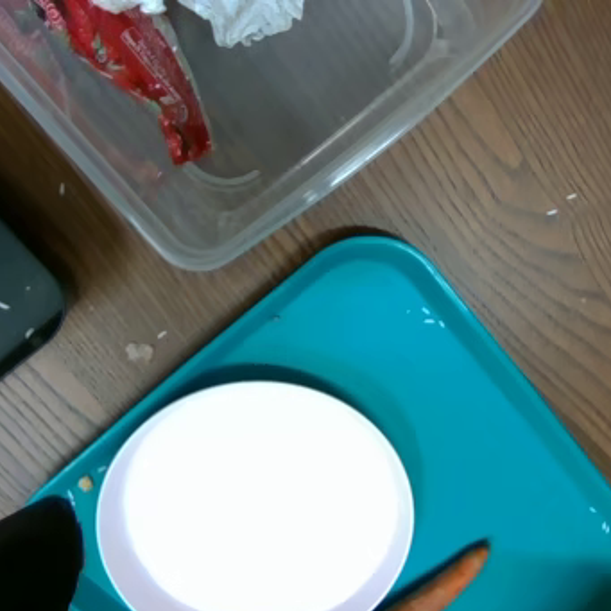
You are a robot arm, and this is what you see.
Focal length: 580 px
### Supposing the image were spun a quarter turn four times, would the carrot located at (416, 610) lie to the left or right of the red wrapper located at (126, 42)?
Right.

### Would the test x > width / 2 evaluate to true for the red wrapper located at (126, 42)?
No.

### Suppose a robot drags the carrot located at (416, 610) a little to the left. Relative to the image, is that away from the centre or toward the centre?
Toward the centre.

